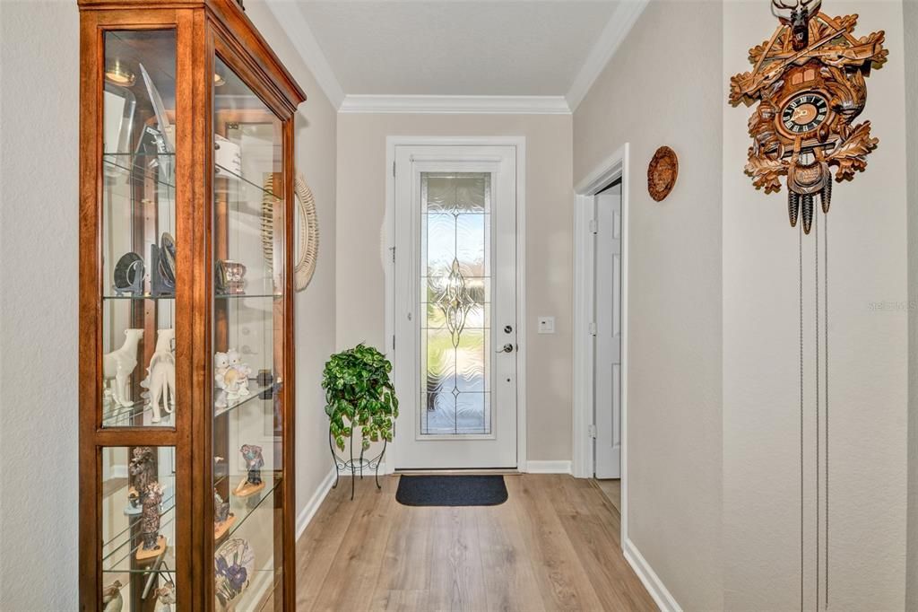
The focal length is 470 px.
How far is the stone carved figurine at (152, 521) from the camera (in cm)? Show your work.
Endpoints: (152, 481), (152, 553)
Actual size ~ 18.1 cm
Size in the image = 553 - 481 = 72 px
Distance from the camera = focal length * actual size / size in the image = 470 * 18.1 / 72 = 118.2 cm
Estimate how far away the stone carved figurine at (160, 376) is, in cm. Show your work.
Endpoints: (158, 330), (157, 423)
Actual size ~ 22.8 cm
Size in the image = sqrt((158 - 157)**2 + (423 - 330)**2) = 93 px
Distance from the camera = focal length * actual size / size in the image = 470 * 22.8 / 93 = 115.2 cm
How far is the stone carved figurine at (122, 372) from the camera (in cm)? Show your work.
Endpoints: (128, 328), (117, 405)
Actual size ~ 19.3 cm
Size in the image = sqrt((128 - 117)**2 + (405 - 328)**2) = 78 px
Distance from the camera = focal length * actual size / size in the image = 470 * 19.3 / 78 = 116.3 cm
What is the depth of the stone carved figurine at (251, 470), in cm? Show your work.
Endpoints: (254, 444), (248, 496)
Actual size ~ 16.5 cm
Size in the image = sqrt((254 - 248)**2 + (496 - 444)**2) = 52 px
Distance from the camera = focal length * actual size / size in the image = 470 * 16.5 / 52 = 149.1 cm
